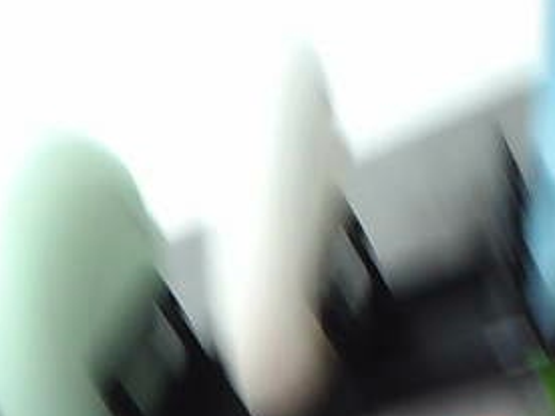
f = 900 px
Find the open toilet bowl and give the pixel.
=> not in the image
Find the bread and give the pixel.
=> not found
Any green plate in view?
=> yes
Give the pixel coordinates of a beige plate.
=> (284, 268)
